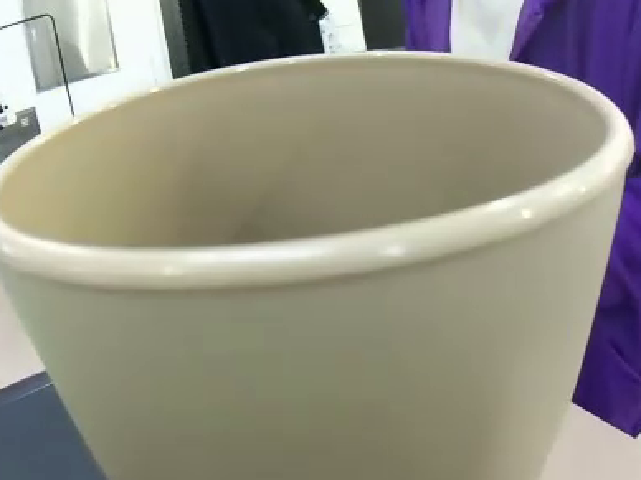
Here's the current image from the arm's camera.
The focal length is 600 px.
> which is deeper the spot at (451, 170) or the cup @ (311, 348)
The farther one is the spot at (451, 170).
